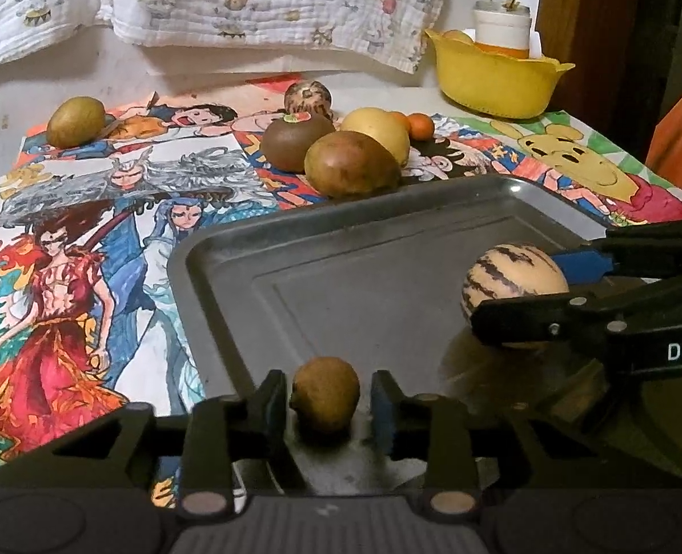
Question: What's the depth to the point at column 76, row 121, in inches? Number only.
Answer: 14.3

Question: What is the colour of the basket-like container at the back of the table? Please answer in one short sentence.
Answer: The container is yellow.

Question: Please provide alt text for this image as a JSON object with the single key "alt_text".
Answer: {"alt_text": "Robotic grippers handling fruit over a dark tray on a table covered with colourful illustrations."}

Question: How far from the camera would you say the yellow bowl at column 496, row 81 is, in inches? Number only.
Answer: 19.1

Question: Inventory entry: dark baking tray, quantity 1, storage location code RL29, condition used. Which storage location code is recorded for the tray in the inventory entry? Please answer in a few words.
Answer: Location code RL29

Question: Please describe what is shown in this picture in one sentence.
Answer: Black gripper jaws are positioned around a small brown fruit on a dark tray, while another gripper holds a striped fruit and more fruit rests on a table covered with colourful cartoon artwork.

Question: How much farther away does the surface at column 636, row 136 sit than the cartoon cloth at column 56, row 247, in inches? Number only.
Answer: 16.8

